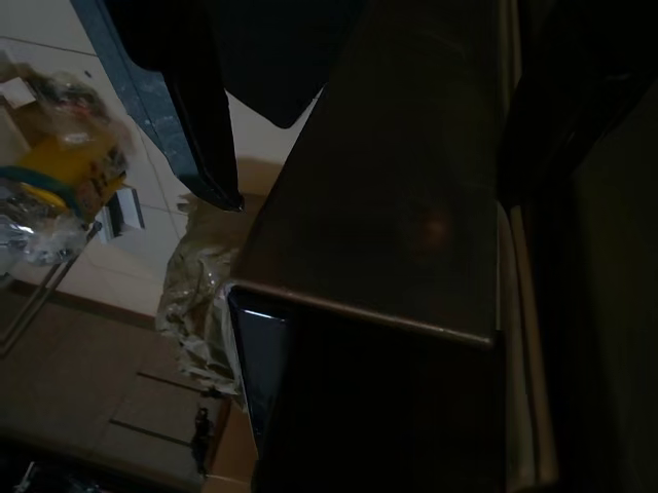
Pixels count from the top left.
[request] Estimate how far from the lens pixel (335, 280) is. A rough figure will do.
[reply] approximately 83 millimeters
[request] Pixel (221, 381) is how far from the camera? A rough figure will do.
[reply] approximately 975 millimeters
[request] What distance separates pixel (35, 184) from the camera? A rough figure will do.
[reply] approximately 937 millimeters
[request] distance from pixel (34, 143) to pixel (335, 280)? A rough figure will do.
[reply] approximately 1282 millimeters
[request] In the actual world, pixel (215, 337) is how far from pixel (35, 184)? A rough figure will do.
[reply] approximately 550 millimeters
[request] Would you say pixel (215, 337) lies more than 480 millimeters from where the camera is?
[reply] yes
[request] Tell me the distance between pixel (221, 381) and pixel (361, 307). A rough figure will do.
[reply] approximately 980 millimeters
